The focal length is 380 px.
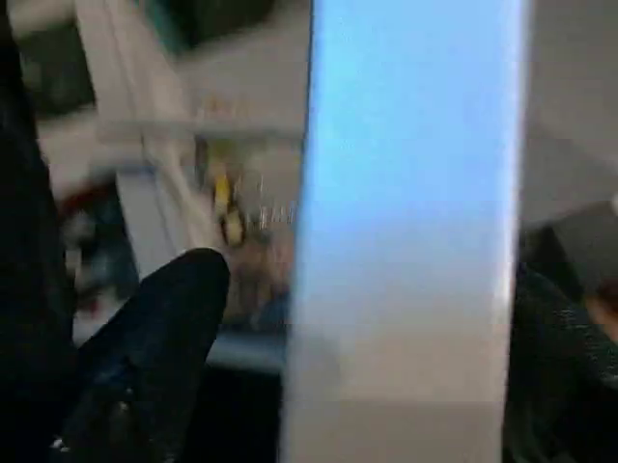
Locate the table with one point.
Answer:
(406, 194)

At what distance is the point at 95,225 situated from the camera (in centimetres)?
90.5

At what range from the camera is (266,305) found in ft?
2.745
